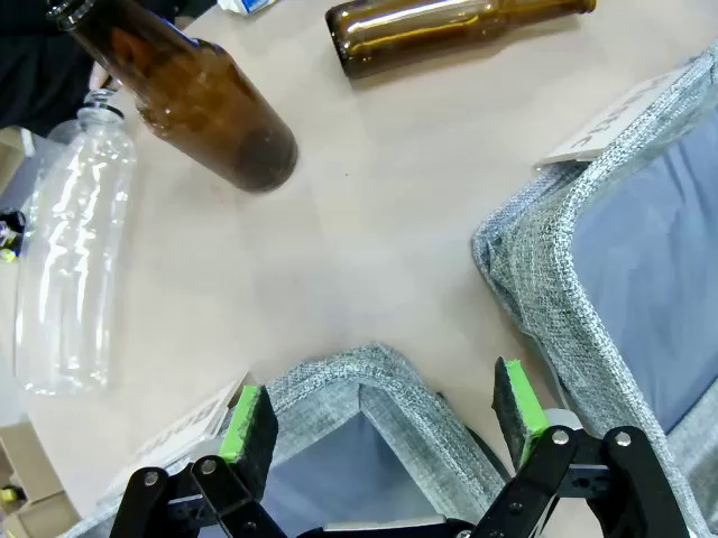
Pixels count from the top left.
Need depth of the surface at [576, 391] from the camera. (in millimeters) Maybe 167 mm.
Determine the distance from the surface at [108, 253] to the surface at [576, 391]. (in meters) Around 0.339 m, point to point.
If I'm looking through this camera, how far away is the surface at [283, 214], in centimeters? I'd estimate 26.7 cm.
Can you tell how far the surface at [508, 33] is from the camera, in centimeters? 25.1 cm from the camera.
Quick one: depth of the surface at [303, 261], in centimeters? About 26.1 cm from the camera.
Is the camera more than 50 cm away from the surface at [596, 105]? No.
